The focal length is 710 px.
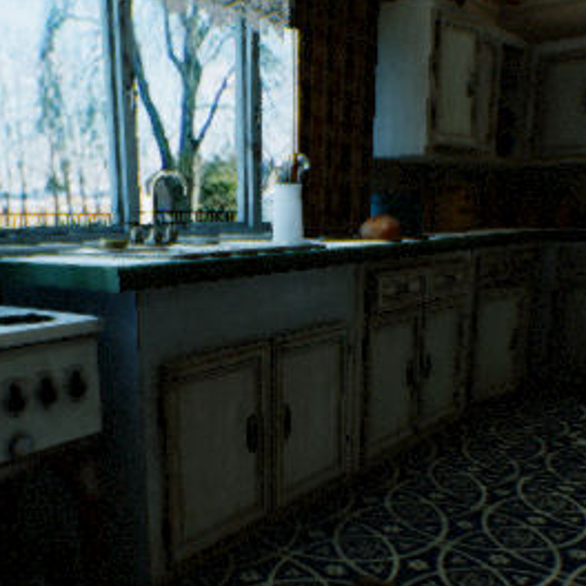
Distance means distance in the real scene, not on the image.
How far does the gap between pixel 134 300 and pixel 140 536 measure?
0.77 metres

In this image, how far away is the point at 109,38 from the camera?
305 cm

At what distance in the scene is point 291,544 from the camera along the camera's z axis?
8.79ft

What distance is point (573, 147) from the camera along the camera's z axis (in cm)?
547

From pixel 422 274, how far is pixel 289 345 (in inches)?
43.3

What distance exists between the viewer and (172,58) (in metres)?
71.7

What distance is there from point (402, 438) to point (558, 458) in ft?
2.75

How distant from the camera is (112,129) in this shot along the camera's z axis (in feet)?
10.1

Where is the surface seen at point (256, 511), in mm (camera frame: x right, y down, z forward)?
(-147, 852, 2635)

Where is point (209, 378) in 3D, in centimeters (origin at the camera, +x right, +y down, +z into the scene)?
(-29, 30, 238)

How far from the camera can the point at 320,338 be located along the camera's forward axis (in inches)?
115

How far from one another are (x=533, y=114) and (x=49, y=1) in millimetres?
70273

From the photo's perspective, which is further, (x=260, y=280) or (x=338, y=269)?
(x=338, y=269)

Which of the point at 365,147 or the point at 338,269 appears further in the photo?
the point at 365,147

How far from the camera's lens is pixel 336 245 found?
3282 mm

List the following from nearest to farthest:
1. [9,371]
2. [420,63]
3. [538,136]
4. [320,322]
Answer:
[9,371] → [320,322] → [420,63] → [538,136]

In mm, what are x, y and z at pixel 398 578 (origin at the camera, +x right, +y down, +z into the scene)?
(370, 1024, 2436)

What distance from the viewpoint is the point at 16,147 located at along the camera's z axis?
68535mm

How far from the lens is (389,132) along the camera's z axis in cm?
443

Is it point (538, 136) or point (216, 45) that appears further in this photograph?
point (216, 45)

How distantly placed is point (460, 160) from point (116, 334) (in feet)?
10.8

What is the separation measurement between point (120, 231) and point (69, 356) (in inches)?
49.4

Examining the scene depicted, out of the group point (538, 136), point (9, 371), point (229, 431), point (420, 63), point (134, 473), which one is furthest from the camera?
point (538, 136)
